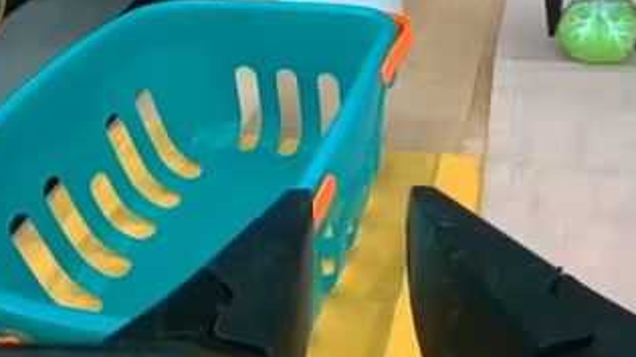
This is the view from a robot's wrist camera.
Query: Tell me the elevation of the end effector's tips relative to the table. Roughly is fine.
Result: about 17 cm
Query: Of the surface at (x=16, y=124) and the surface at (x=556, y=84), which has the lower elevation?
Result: the surface at (x=556, y=84)
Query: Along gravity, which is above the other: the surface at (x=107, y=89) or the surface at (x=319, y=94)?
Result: the surface at (x=107, y=89)
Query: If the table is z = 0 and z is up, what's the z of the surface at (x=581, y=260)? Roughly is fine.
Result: about 0 cm
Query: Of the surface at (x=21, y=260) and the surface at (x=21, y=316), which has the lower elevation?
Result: the surface at (x=21, y=260)
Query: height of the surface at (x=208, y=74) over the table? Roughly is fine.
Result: about 5 cm
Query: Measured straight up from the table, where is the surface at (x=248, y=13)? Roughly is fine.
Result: about 9 cm
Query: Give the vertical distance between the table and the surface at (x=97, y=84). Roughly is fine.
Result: about 8 cm
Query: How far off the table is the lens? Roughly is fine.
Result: about 24 cm
